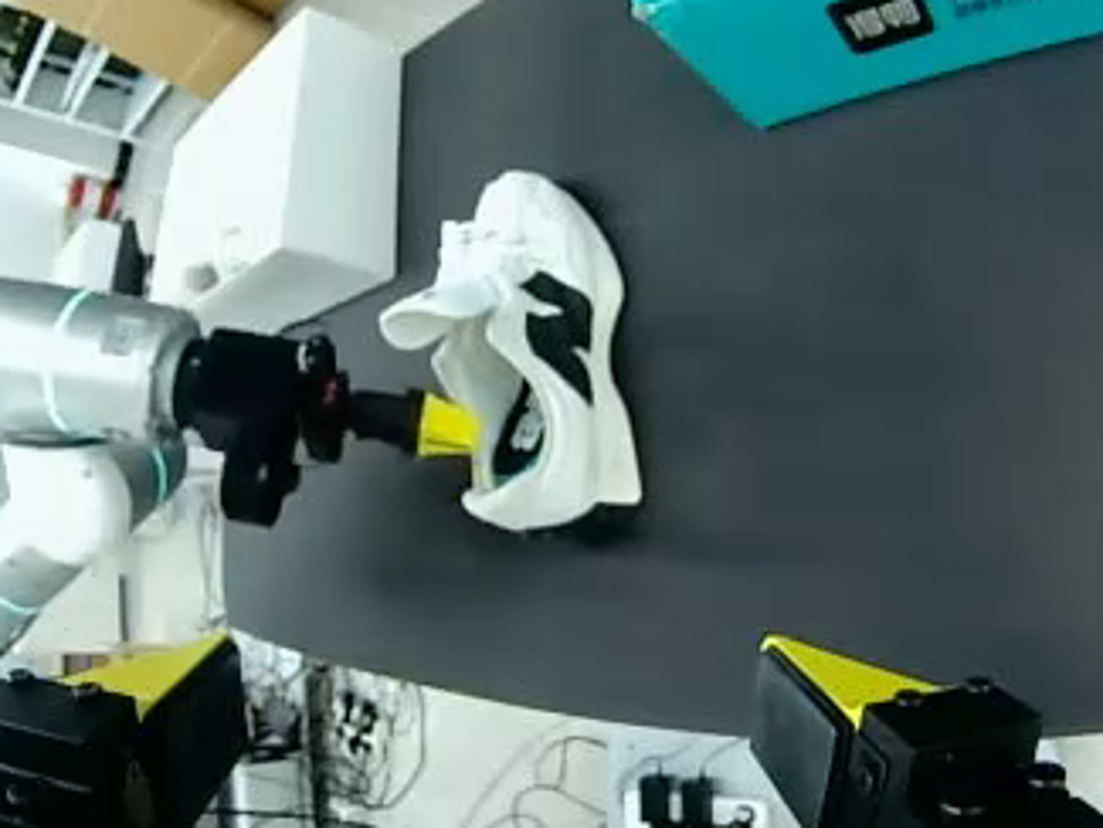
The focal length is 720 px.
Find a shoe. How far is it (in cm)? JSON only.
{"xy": [517, 310], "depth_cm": 46.9}
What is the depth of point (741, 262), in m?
0.467
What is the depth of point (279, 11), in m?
3.317
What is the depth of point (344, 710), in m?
1.923
